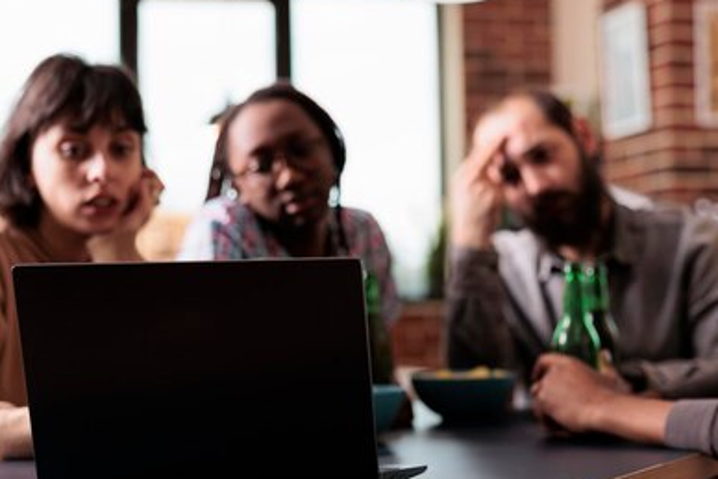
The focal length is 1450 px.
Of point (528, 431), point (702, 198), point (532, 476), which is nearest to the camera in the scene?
point (532, 476)

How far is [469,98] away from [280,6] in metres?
1.11

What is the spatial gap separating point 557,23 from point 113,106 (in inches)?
238

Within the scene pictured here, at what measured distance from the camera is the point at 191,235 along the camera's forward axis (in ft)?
7.58

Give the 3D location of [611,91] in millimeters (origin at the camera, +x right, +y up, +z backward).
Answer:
(1186, 695, -6763)

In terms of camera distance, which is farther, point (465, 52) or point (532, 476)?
point (465, 52)

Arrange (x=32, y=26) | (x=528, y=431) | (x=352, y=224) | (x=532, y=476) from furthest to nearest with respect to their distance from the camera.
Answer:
(x=32, y=26), (x=352, y=224), (x=528, y=431), (x=532, y=476)

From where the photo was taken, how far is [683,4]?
6.23 m

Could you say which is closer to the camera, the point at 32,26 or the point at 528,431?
the point at 528,431

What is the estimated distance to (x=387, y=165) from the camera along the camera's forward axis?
7.67 meters

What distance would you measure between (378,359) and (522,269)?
0.57 meters

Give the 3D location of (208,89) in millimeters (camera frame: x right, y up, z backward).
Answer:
(-781, 776, -7510)

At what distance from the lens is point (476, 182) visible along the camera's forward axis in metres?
2.53

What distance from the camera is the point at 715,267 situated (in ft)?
8.19

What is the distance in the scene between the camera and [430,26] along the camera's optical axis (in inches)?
309

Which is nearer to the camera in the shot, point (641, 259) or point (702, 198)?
point (641, 259)

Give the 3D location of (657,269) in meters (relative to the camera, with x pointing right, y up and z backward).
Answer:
(0.52, -0.05, -2.51)

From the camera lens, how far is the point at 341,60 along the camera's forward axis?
7667mm

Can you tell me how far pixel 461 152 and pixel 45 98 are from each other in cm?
572

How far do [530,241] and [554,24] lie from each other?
543cm

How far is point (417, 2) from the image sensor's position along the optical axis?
25.7 ft

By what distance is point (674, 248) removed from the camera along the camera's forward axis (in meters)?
2.52

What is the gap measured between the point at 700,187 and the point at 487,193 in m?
3.87
